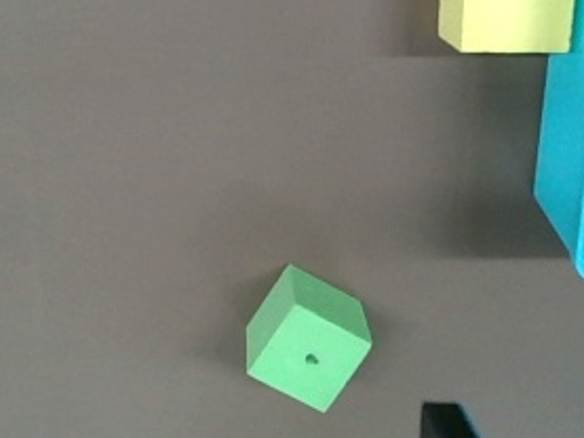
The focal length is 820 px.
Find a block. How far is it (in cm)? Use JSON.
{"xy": [308, 340], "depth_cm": 52.8}
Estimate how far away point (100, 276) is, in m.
0.58
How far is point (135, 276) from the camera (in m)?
0.58
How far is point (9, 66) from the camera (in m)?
0.54
